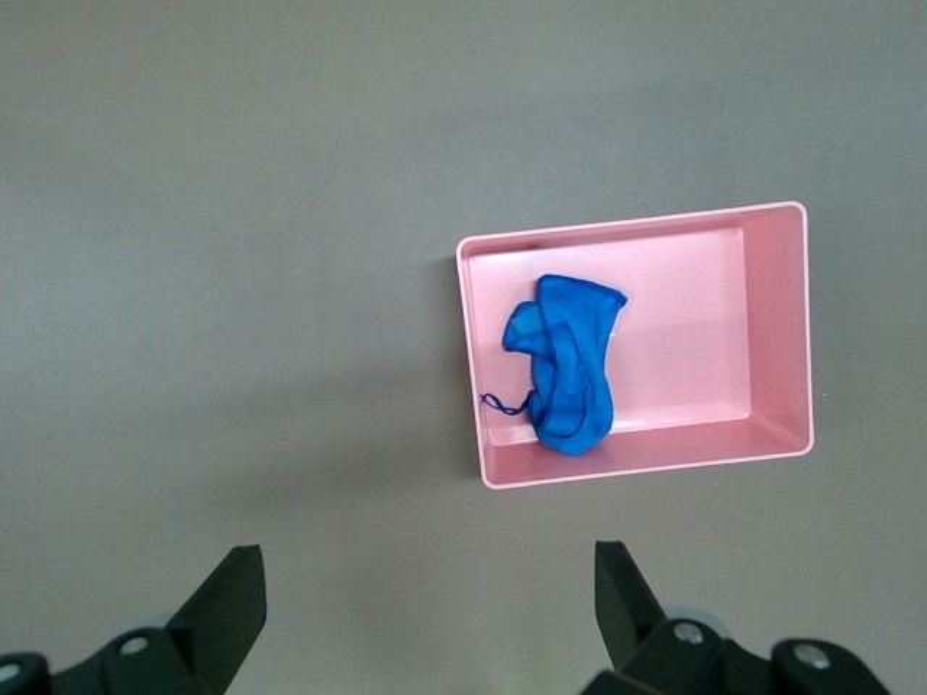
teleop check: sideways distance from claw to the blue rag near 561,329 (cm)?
Right by 11.4 centimetres.

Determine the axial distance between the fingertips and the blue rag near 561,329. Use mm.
429 millimetres.

